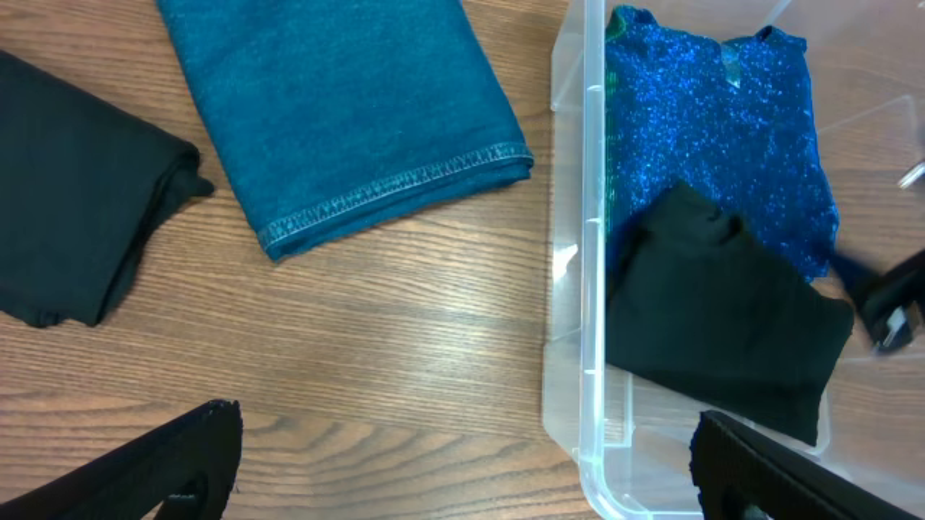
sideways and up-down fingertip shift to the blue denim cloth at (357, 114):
7.6 cm to the left and 1.9 cm up.
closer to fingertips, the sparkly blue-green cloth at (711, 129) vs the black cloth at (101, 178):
The black cloth.
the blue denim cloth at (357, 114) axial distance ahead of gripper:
27.4 cm.
